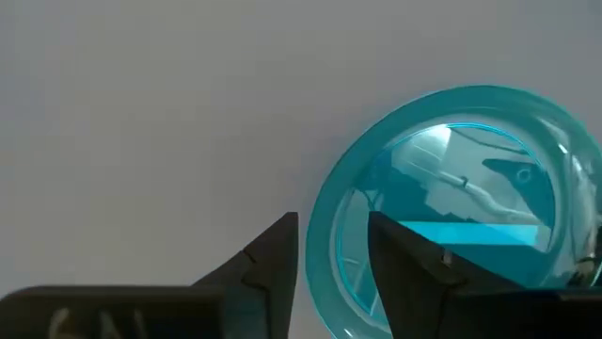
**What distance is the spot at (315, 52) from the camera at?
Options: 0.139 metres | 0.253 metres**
0.139 metres

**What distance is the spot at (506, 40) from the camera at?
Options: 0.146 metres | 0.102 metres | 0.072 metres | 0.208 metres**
0.146 metres

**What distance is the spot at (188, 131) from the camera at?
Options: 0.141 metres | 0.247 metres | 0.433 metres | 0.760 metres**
0.141 metres

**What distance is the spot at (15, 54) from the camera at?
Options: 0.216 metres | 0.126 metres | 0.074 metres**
0.126 metres

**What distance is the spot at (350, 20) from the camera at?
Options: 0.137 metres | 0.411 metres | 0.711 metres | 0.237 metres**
0.137 metres

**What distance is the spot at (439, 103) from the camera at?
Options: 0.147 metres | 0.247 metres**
0.147 metres

